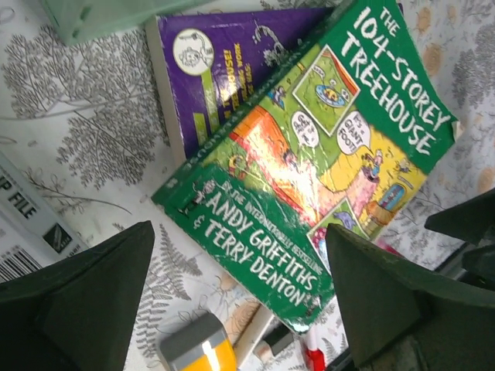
Prompt: Is the red pen sitting left or right of the fingertips?
(a) left (b) right
Response: b

Prompt: How far does the red pen lie from the point of view of this shot?
(a) 29.7 centimeters (b) 137.2 centimeters (c) 63.8 centimeters
Response: a

